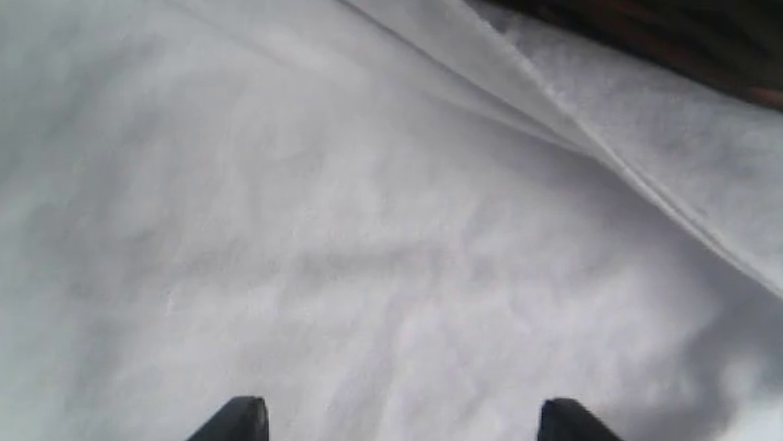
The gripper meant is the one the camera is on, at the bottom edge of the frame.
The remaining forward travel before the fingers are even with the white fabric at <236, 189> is 3 inches.
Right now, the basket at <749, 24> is 4 inches from the gripper tips.
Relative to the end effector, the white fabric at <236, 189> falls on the left.
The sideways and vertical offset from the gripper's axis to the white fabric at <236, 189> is 2 inches to the left and 1 inch up.
